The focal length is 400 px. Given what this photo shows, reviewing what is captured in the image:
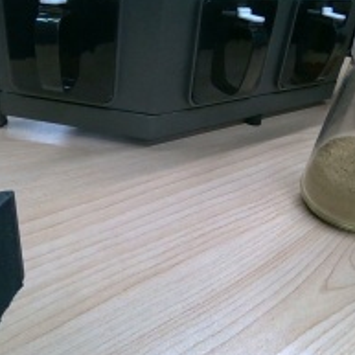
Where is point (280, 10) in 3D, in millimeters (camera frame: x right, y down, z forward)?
(91, -148, 357)

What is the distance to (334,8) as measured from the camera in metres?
0.405

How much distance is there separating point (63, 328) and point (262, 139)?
0.921ft

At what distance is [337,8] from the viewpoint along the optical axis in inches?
16.12

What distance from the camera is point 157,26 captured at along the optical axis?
290 millimetres

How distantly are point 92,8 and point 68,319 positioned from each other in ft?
0.697

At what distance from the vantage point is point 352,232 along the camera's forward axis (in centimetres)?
27.2

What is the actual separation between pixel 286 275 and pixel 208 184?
0.328 ft

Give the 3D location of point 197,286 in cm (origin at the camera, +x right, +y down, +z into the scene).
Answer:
(1.0, 5.7, 20.9)

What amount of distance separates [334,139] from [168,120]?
137 millimetres

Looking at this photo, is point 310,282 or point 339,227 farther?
point 339,227

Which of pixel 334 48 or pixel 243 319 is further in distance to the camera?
pixel 334 48

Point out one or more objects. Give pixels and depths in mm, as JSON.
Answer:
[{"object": "dark rack", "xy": [162, 43], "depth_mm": 297}]

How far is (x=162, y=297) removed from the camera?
0.653 feet

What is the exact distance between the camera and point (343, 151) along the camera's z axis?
25.7 centimetres

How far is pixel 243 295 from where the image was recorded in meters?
0.207

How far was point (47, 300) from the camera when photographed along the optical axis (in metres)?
0.187

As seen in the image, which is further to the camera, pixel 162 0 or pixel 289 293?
pixel 162 0
